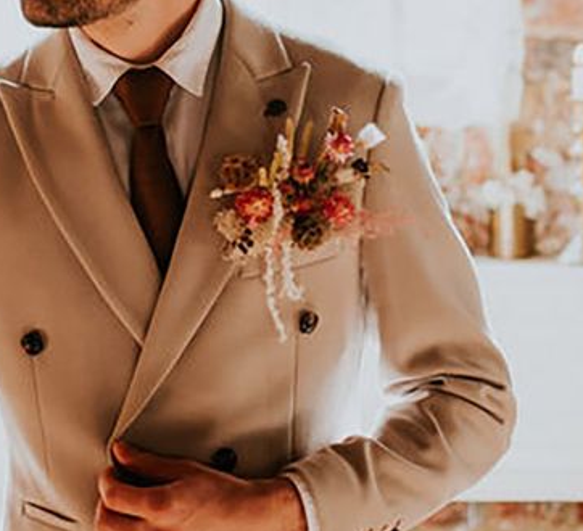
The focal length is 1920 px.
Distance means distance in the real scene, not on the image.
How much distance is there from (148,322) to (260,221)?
0.51 ft

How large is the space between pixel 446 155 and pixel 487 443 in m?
1.32

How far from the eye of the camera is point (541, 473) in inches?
128

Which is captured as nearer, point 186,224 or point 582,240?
point 186,224

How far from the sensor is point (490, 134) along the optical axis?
333 centimetres

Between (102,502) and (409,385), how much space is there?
14.6 inches

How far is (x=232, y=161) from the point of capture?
1972 mm

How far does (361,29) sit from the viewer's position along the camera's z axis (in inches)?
132

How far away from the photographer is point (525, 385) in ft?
10.5

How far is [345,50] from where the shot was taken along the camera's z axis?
2.12 metres

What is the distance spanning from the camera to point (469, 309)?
6.72 ft

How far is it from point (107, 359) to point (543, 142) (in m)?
1.53

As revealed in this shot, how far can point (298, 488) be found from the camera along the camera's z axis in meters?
1.93

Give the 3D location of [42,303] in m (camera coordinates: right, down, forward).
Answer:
(-0.26, 0.04, 1.98)

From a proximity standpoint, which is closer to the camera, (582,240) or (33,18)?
(33,18)

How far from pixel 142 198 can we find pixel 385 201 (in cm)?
26

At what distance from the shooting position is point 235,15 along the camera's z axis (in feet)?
6.86

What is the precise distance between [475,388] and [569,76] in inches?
54.5

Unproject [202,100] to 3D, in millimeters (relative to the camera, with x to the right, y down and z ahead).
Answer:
(-95, -176, 2053)

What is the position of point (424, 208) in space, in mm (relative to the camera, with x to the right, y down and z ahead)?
(139, -60, 2032)
